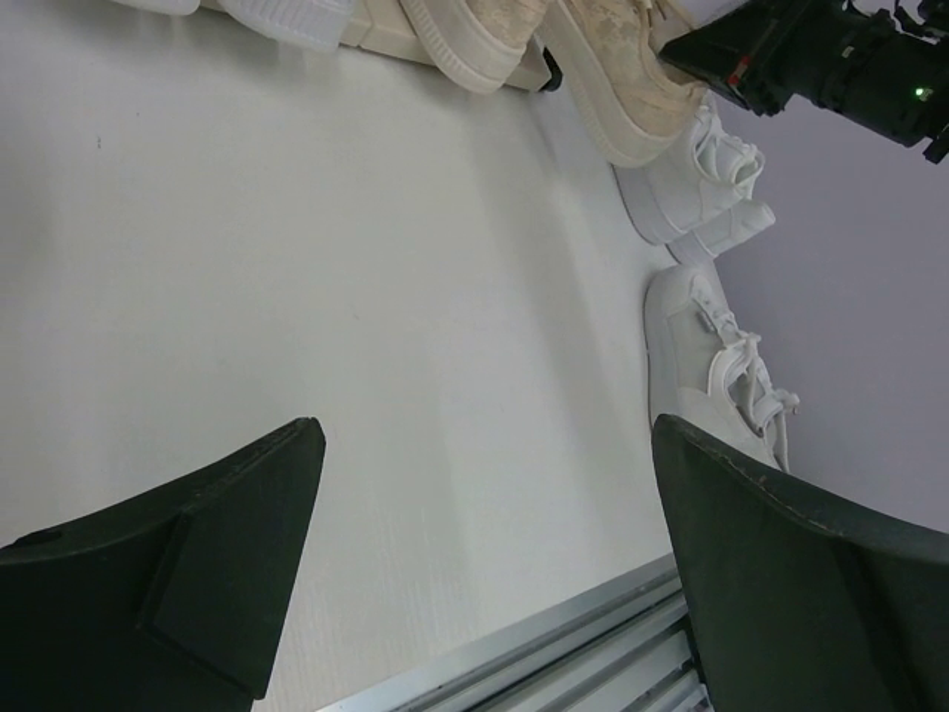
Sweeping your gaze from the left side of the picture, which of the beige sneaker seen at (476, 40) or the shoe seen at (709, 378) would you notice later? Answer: the shoe
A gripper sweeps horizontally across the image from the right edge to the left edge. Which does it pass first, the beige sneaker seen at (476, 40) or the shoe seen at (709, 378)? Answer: the shoe
